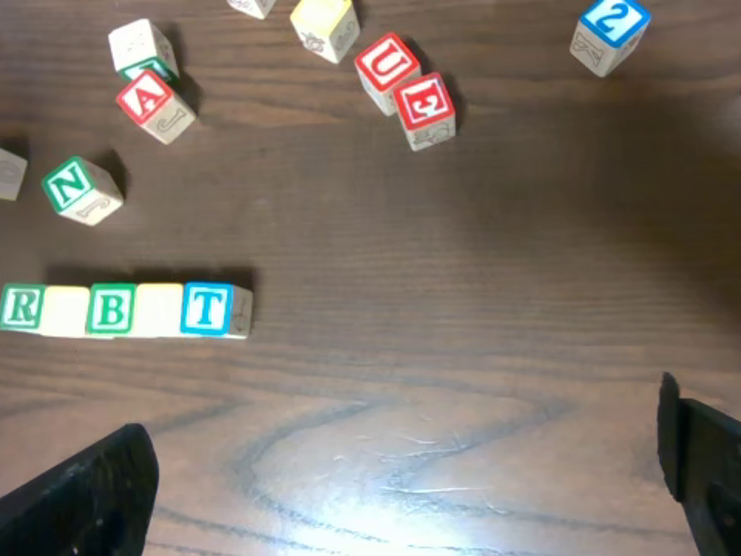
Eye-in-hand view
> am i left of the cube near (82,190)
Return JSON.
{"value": false}
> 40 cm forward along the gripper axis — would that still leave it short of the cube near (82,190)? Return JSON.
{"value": false}
